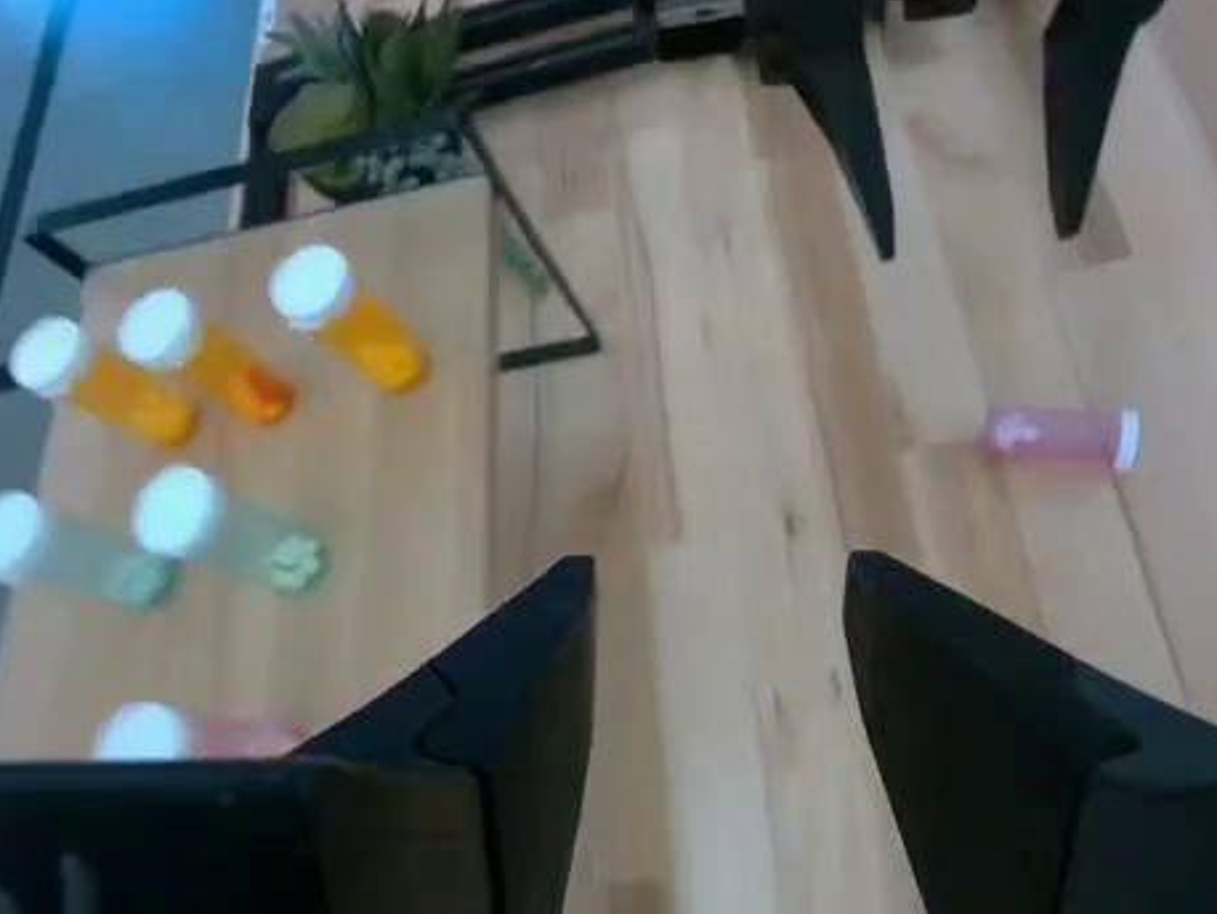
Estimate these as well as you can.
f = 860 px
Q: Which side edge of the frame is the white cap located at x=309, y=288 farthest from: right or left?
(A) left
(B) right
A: (B) right
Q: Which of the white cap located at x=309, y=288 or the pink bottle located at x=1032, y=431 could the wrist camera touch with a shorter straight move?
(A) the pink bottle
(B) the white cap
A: (B) the white cap
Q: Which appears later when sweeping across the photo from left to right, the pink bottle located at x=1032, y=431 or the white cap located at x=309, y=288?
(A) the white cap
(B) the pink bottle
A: (B) the pink bottle
